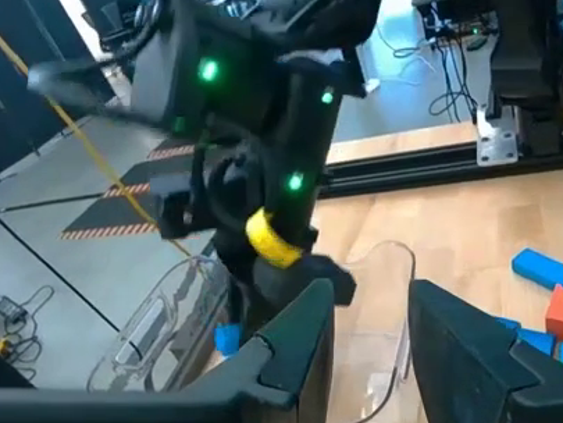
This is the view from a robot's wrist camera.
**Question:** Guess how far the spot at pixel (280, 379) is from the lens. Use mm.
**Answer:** 61 mm

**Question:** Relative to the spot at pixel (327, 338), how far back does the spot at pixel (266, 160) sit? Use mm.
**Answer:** 205 mm

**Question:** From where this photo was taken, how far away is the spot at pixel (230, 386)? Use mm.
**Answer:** 60 mm

